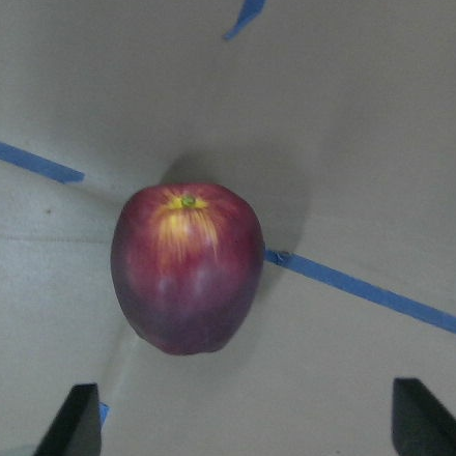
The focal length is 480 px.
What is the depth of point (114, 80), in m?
0.256
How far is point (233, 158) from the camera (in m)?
0.262
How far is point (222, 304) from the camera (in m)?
0.218
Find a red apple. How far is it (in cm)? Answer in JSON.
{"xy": [188, 249], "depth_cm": 20.8}
